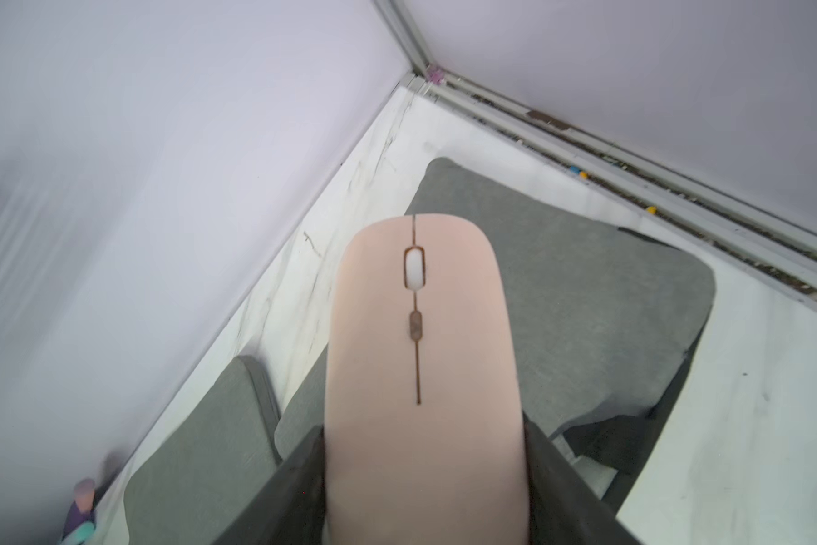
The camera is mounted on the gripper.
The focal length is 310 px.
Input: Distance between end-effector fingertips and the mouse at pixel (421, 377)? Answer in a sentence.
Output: The mouse at pixel (421, 377) is 26 millimetres away.
